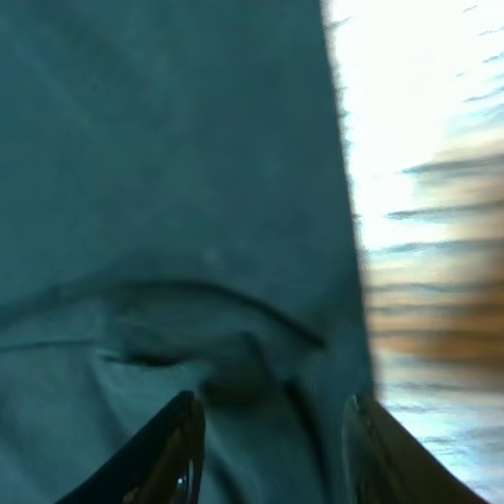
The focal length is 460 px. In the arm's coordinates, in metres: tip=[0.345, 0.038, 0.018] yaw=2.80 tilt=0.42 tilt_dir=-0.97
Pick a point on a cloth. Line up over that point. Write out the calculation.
Cloth: at (94, 259)
Spot straight below the gripper: (308, 362)
Offset right in the image ≈ -0.070 m
Offset up in the image ≈ 0.023 m
Image right, in the arm's axes = (cos(yaw), sin(yaw)) = (cos(2.80), sin(2.80)) = (-0.942, 0.335)
Image up, in the arm's axes = (-sin(yaw), cos(yaw)) = (-0.335, -0.942)
Move = offset right × image right + offset up × image up = -0.070 × (-0.942, 0.335) + 0.023 × (-0.335, -0.942) = (0.058, -0.045) m
Goal = tip + move = (0.345, 0.038) + (0.058, -0.045) = (0.403, -0.007) m
Length of the move = √(0.058² + (-0.045)²) = 0.073 m
Lined up already (within 0.02 m)? 0.073 ≥ 0.02, so no
